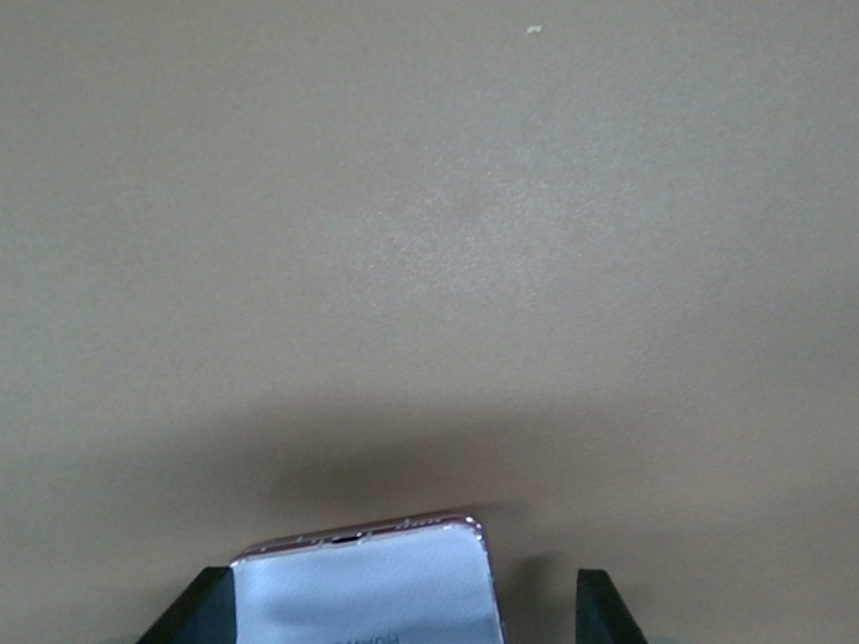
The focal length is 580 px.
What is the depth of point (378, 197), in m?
0.165
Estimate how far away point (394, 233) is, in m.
0.165
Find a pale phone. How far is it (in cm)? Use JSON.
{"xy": [370, 619], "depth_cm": 15.2}
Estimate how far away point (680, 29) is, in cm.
16.3
